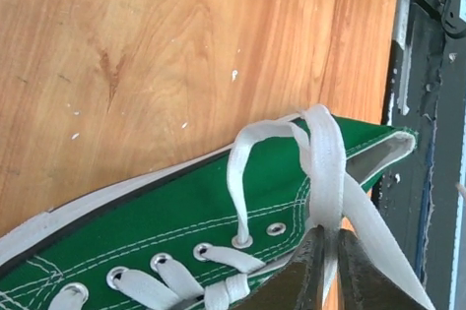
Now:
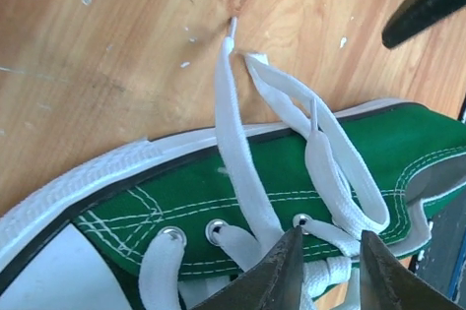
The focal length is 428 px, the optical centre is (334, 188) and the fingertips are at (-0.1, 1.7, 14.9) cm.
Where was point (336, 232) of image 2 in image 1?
[233, 253]
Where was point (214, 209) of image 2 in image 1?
[113, 258]
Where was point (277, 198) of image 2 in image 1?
[176, 235]
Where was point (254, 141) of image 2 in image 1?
[148, 189]
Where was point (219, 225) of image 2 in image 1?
[119, 272]
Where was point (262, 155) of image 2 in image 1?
[157, 199]
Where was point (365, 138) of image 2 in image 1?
[260, 160]
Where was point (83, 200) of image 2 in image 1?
out of view
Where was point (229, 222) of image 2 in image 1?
[129, 267]
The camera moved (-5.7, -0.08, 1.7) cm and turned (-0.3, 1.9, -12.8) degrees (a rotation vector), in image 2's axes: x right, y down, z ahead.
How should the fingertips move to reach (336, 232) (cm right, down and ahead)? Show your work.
Match in image 1: (233, 253)
Lens distortion: small
Without the rotation = (233, 253) rotated by (0.3, -1.9, 12.8) degrees = (206, 226)
Parallax in x = 206 − 336 = -130 px
Pixels from centre = 206 − 334 = -128 px
Depth = (focal length × move right − pixels from centre × move ahead) ÷ parallax = (428 × (-5.7) − (-128) × 1.7) ÷ (-130) = (-2439.6 − (-217.6)) ÷ (-130) = -2222 ÷ (-130) = 17.1 cm
Right of the camera = (x − centre x) × depth ÷ focal length = (336 − 334) × 17.1 ÷ 428 = 0.1 cm
Down from the camera = (y − centre y) × depth ÷ focal length = (232 − 188) × 17.1 ÷ 428 = 1.8 cm
From the fingertips = (right, down, depth) − fingertips = (0.1, 1.8, 17.1) − (-0.1, 1.7, 14.9) = (0.2, 0.1, 2.2) cm
Between the fingers? maybe
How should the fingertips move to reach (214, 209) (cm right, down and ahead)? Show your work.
Match in image 1: (113, 258)
Lens distortion: small
Without the rotation = (113, 258) rotated by (0.3, -1.9, 12.8) degrees = (85, 204)
Parallax in x = 85 − 214 = -129 px
Pixels from centre = 85 − 334 = -249 px
Depth = (focal length × move right − pixels from centre × move ahead) ÷ parallax = (428 × (-5.7) − (-249) × 1.7) ÷ (-129) = (-2439.6 − (-423.3)) ÷ (-129) = -2016.3 ÷ (-129) = 15.6 cm
Right of the camera = (x − centre x) × depth ÷ focal length = (214 − 334) × 15.6 ÷ 428 = -4.4 cm
Down from the camera = (y − centre y) × depth ÷ focal length = (209 − 188) × 15.6 ÷ 428 = 0.8 cm
From the fingertips = (right, down, depth) − fingertips = (-4.4, 0.8, 15.6) − (-0.1, 1.7, 14.9) = (-4.3, -0.9, 0.7) cm
Between the fingers? maybe
